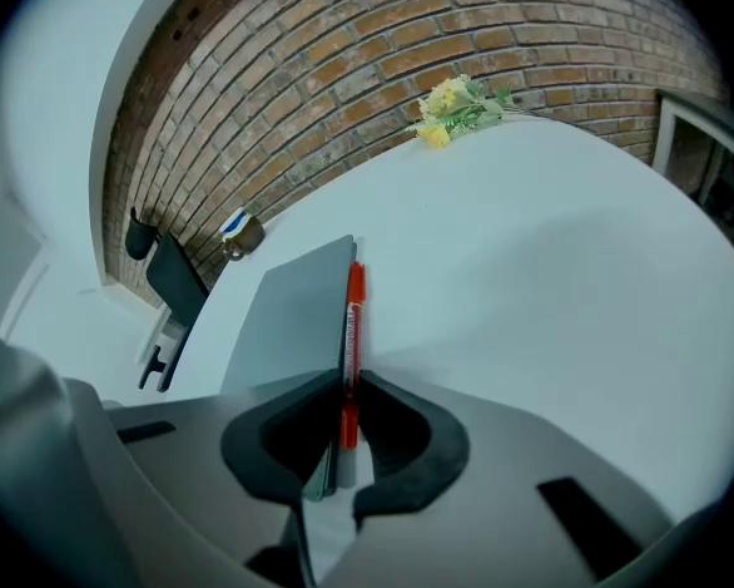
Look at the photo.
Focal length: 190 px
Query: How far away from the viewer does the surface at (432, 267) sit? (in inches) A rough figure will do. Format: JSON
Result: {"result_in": 6}
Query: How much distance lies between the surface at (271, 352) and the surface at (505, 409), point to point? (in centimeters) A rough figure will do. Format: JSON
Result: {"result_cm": 18}
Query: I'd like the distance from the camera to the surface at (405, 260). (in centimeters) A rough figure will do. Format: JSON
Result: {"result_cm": 16}
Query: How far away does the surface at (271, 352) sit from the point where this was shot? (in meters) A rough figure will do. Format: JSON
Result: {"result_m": 0.16}
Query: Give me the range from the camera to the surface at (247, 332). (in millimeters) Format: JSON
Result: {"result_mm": 195}
